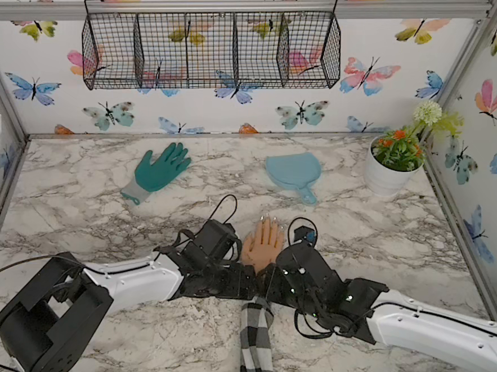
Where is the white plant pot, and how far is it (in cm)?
(395, 166), 103.1 cm
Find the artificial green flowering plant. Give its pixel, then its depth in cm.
(392, 148), 97.1 cm
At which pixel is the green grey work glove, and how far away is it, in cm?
(150, 176), 113.5 cm
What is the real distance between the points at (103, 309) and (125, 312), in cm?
44.7
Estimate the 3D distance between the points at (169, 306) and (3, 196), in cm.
58.2
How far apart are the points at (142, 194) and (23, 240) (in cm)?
30.5
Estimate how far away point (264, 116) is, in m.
1.227
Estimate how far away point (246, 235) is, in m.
1.016
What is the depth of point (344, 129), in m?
1.269
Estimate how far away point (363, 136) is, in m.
1.236
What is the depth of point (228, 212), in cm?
106.8
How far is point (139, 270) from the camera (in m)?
0.588
